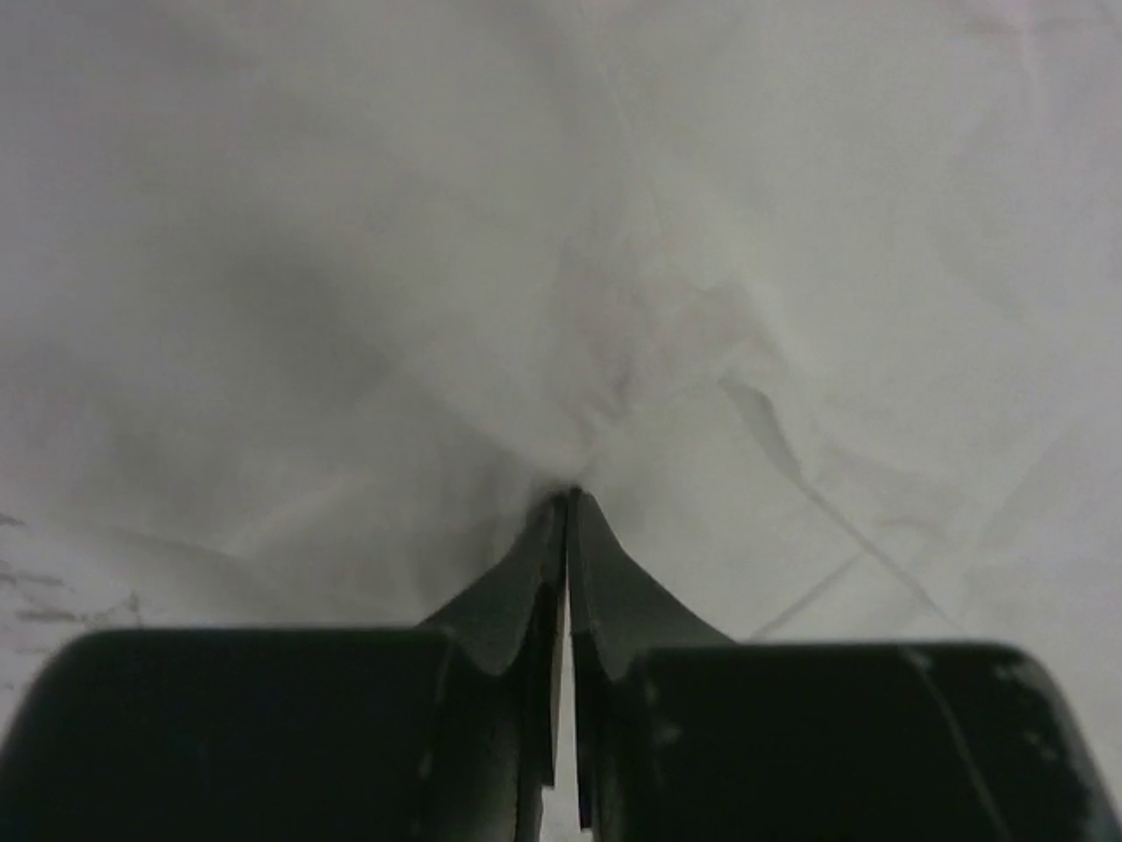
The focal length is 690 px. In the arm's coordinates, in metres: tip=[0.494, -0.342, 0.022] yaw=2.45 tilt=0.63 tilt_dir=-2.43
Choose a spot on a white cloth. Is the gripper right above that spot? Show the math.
White cloth: pixel (363, 272)
Where the gripper would land: (562, 504)
Error right in the picture ≈ -0.038 m
Error up in the picture ≈ 0.050 m
Picture right, in the arm's axes = (cos(yaw), sin(yaw)) = (cos(2.45), sin(2.45)) = (-0.770, 0.638)
Picture up, in the arm's axes = (-sin(yaw), cos(yaw)) = (-0.638, -0.770)
Move = error right * picture right + error up * picture up = -0.038 * (-0.770, 0.638) + 0.050 * (-0.638, -0.770) = (-0.003, -0.063) m
Goal = tip + move = (0.494, -0.342) + (-0.003, -0.063) = (0.491, -0.405) m
Length of the move = sqrt((-0.003)^2 + (-0.063)^2) = 0.063 m
Lined up (within 0.02 m)? 0.063 >= 0.02, so no
